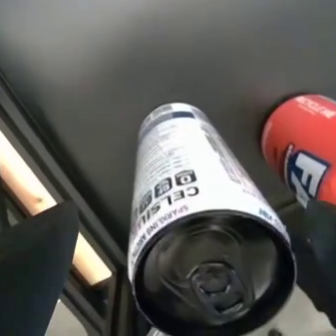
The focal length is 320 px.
* **fingertip distance (the dark can at column 203, row 230) (cm):** 1.6
